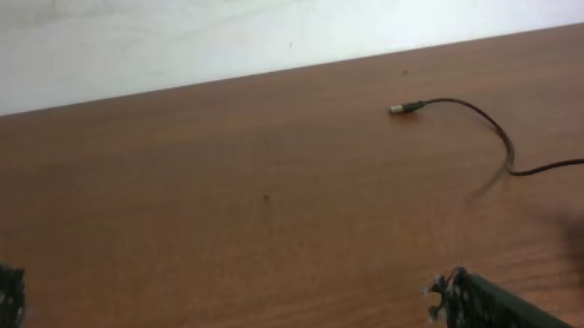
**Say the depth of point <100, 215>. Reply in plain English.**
Its depth is about 39.3 cm.

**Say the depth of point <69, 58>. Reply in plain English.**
Its depth is about 56.3 cm.

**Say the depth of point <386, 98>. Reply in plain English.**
Its depth is about 53.9 cm.

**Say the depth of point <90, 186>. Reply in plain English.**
Its depth is about 43.1 cm.

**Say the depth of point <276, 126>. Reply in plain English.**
Its depth is about 50.4 cm.

